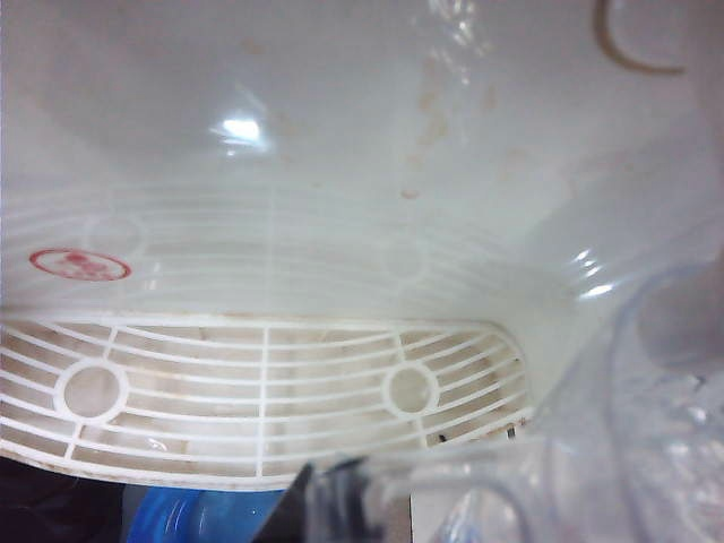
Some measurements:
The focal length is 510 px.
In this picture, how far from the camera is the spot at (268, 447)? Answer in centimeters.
19.7 cm
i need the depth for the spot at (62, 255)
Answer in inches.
5.7 in
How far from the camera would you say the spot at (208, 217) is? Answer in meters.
0.124 m
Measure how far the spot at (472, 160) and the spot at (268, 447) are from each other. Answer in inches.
5.6 in
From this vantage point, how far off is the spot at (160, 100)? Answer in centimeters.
8.4 cm
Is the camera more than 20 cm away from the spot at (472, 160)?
no
